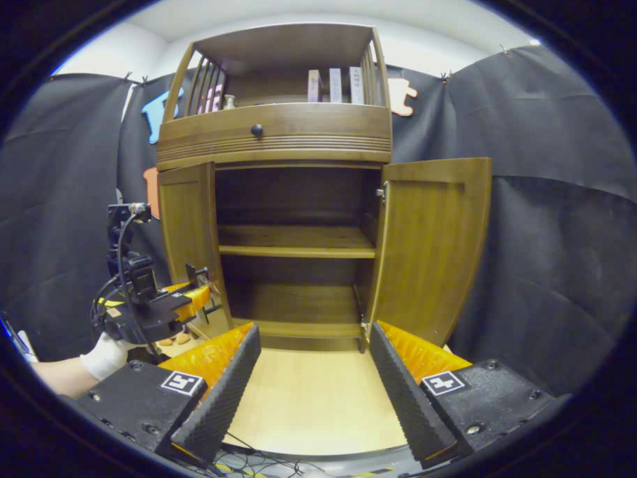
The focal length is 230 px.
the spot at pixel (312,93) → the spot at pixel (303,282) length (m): 0.841
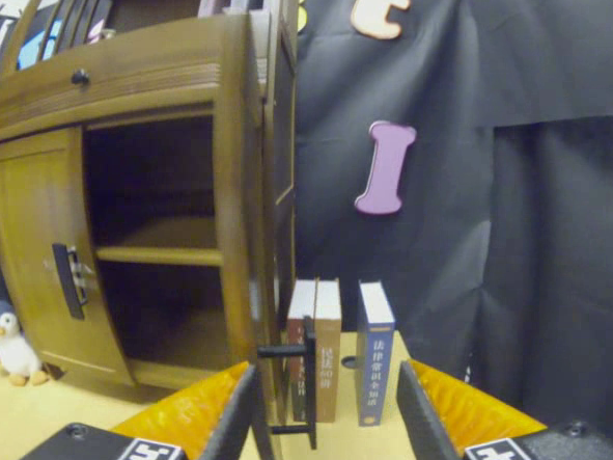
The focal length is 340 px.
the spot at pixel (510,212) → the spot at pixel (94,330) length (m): 1.058
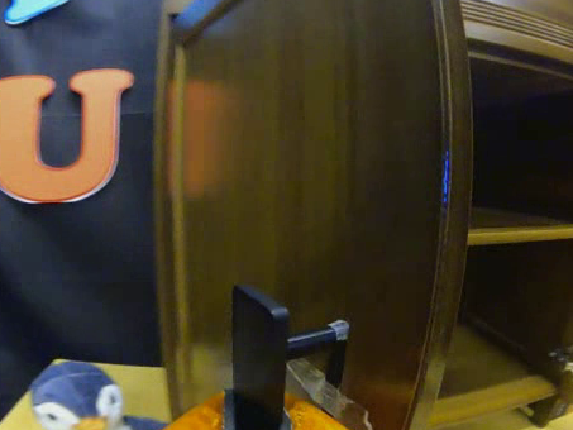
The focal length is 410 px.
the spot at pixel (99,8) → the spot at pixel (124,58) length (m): 0.156
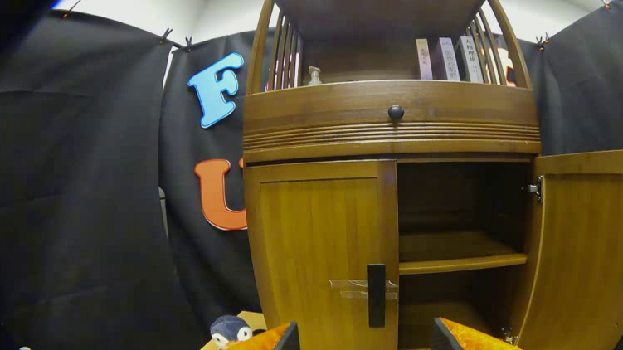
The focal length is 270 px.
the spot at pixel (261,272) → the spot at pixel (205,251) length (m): 0.608
